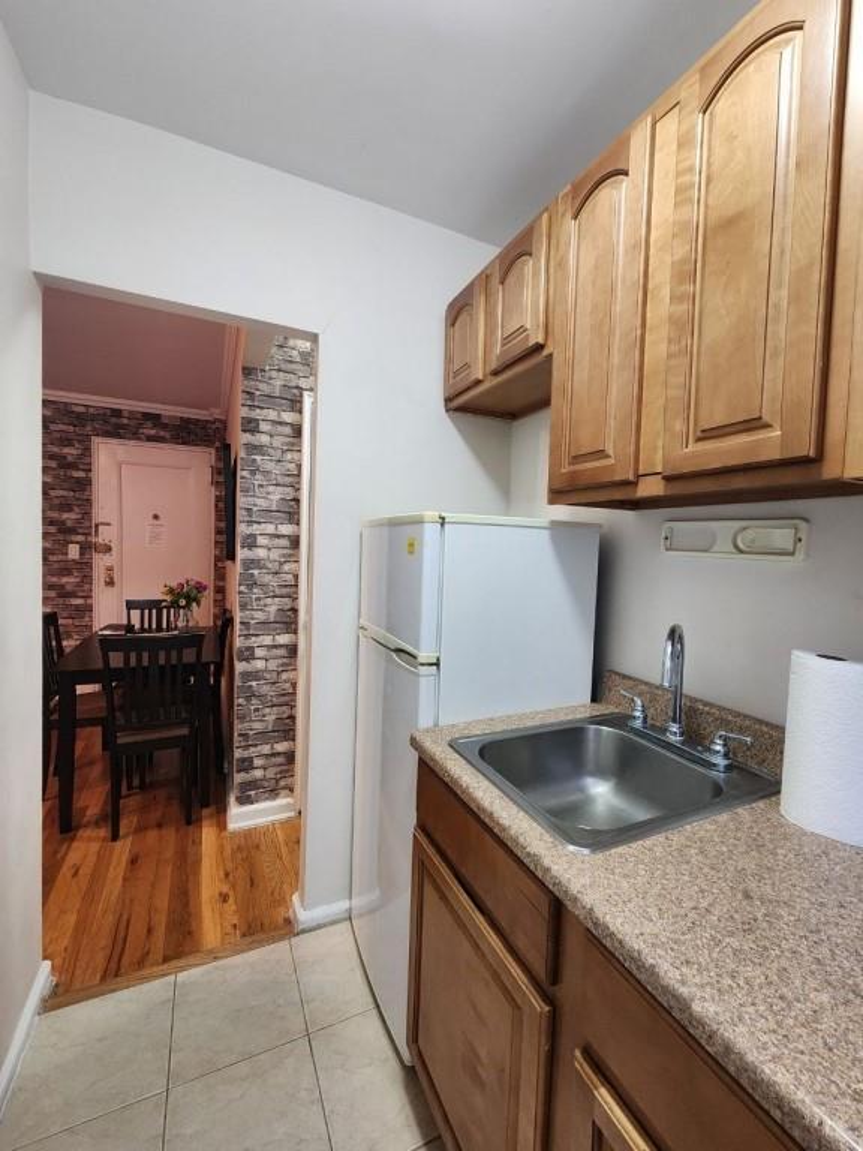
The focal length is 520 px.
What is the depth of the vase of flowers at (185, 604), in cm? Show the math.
Edges: (186, 578), (186, 629)
True span ≈ 33.1 cm
Span in pixels = 629 − 578 = 51 px
Distance = focal length × true span / span in pixels = 520 × 33.1 / 51 = 337.5 cm
